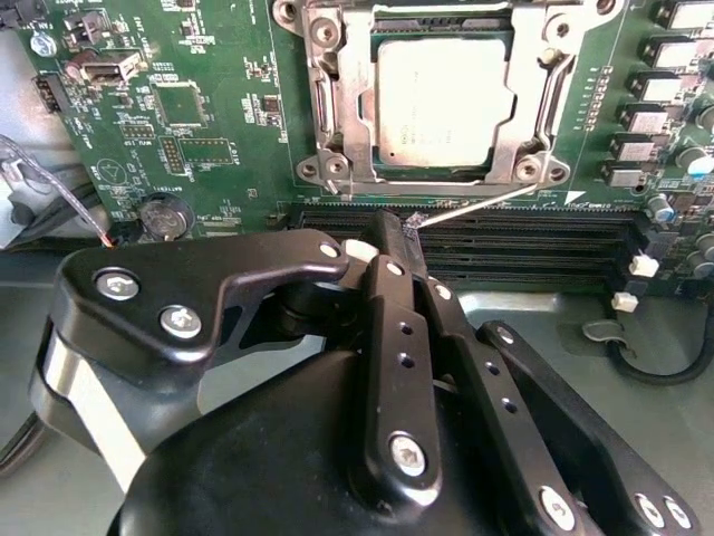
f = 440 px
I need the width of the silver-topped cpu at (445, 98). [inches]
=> 1.7
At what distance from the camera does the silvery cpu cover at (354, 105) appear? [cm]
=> 14.8
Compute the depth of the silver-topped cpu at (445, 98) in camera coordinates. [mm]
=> 142
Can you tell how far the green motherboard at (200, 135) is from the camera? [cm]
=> 16.9
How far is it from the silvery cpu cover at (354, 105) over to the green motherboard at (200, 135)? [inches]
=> 2.5
